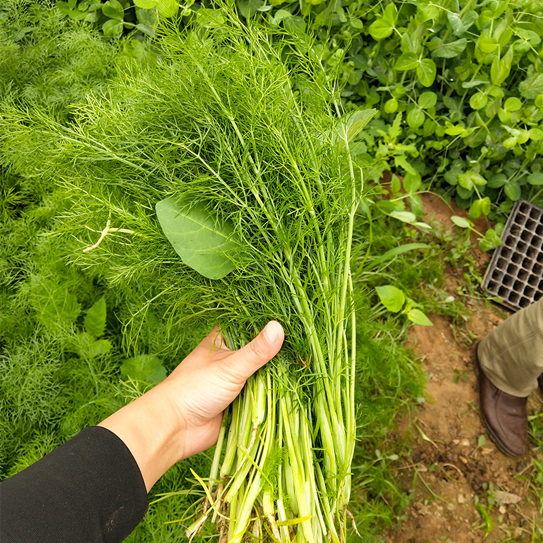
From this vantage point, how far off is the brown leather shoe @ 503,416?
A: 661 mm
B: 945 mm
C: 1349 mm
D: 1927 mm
B
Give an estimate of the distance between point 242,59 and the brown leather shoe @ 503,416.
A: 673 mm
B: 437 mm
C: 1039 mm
A
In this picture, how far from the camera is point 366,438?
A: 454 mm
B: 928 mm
B
